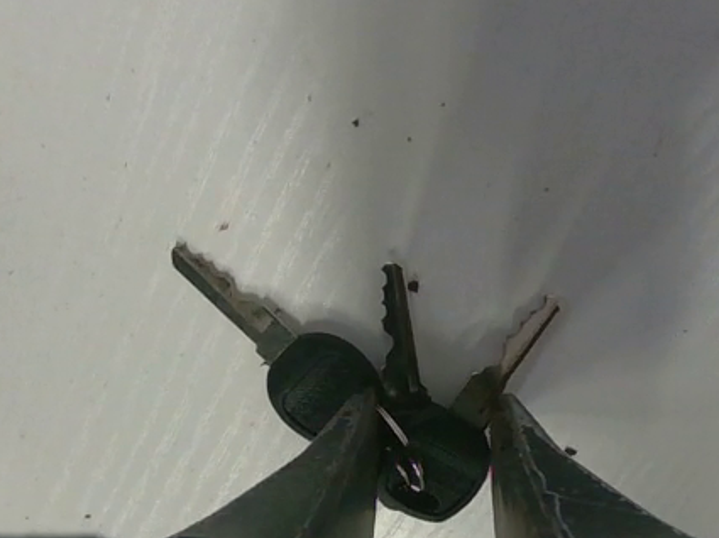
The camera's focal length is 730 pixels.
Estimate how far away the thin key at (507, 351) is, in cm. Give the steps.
True size ≈ 2.8 cm
Endpoints: (465, 419), (536, 308)
Size in pixels = √((536 − 465)² + (419 − 308)²) = 132 px
Distance = focal length × true size ÷ size in pixels = 730 × 2.8 ÷ 132 = 15.5 cm
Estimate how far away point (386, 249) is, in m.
0.146
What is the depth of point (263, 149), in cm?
14.2
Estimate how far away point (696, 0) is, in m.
0.121
